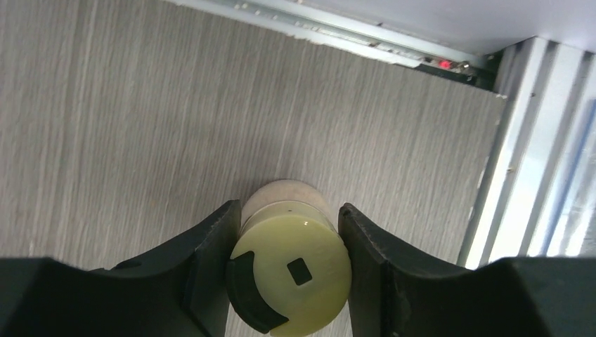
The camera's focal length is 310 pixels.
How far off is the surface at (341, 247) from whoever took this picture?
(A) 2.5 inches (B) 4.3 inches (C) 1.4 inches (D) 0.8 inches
B
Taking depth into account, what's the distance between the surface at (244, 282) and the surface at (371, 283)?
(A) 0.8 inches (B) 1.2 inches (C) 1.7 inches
C
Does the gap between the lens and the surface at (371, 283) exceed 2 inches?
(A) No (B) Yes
B
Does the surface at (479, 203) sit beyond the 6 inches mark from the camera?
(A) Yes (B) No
A
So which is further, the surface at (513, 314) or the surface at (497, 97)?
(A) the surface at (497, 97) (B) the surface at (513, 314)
A
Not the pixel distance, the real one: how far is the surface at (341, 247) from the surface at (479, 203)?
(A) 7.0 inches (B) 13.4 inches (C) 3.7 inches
A
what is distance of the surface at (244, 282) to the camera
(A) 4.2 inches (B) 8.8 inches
A
